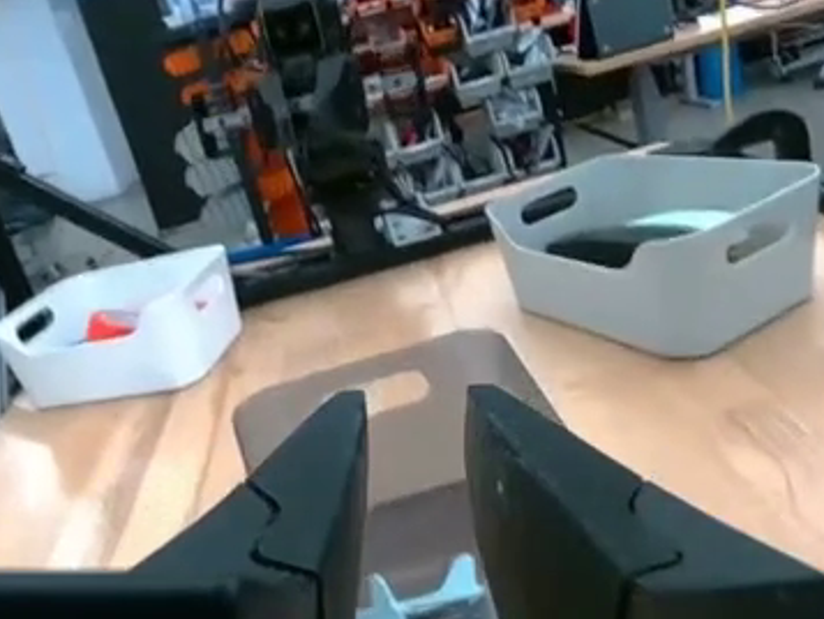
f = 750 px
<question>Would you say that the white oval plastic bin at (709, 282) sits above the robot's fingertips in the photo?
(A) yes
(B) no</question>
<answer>(A)</answer>
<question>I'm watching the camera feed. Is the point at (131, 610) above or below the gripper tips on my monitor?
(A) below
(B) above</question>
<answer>(A)</answer>
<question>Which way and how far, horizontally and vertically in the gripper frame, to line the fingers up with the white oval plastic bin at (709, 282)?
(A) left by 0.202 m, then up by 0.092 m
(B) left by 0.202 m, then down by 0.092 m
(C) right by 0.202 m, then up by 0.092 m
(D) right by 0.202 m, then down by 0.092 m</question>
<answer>(D)</answer>
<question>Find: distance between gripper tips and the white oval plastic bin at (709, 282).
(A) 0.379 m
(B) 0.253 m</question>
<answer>(A)</answer>
